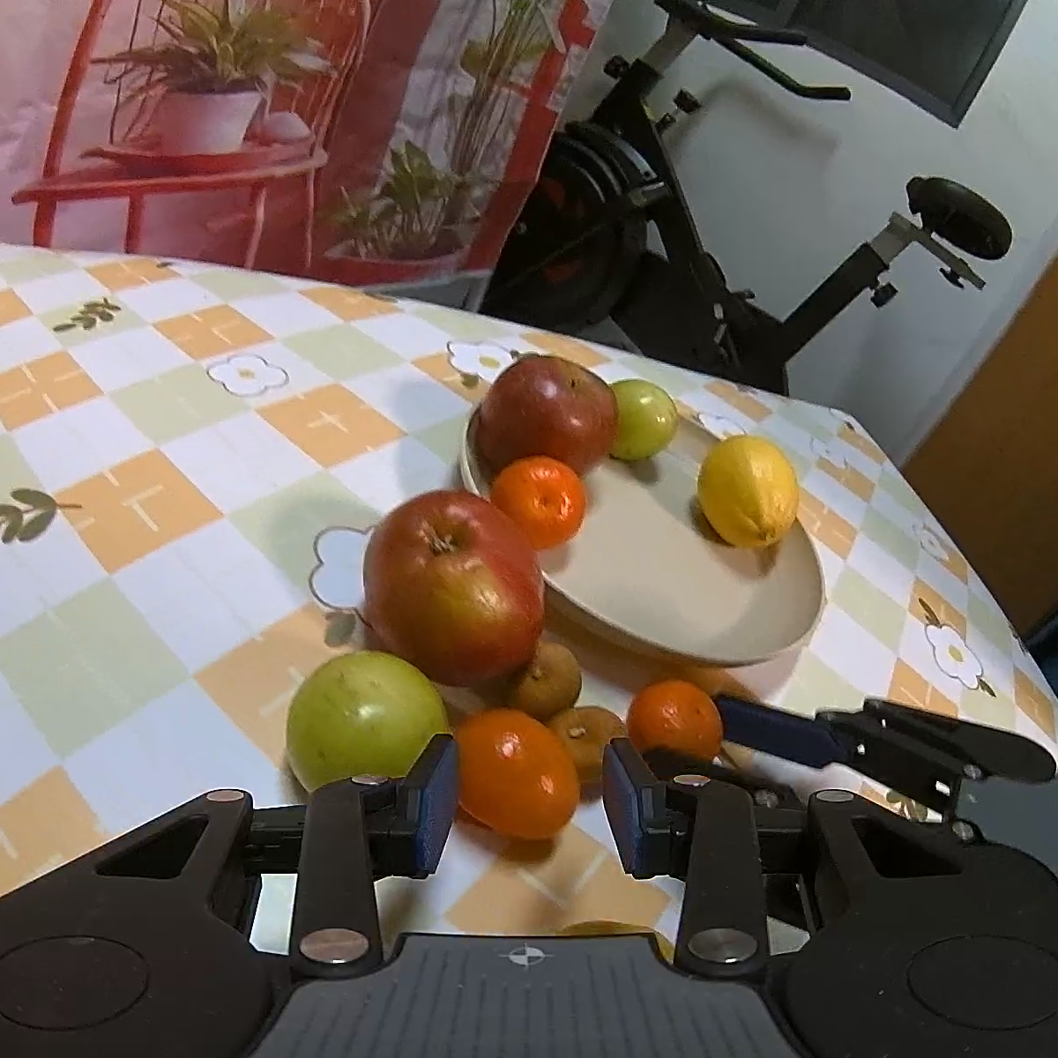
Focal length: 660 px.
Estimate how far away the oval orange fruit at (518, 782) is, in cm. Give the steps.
Actual size ~ 4.0 cm
Endpoints: (514, 709), (523, 842)
Size in pixels = sqrt((523 - 514)**2 + (842 - 709)**2) = 133 px
Depth = focal length * actual size / size in pixels = 660 * 4.0 / 133 = 19.8 cm
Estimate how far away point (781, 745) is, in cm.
23.4
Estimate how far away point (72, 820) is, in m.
0.149
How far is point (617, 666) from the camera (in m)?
0.265
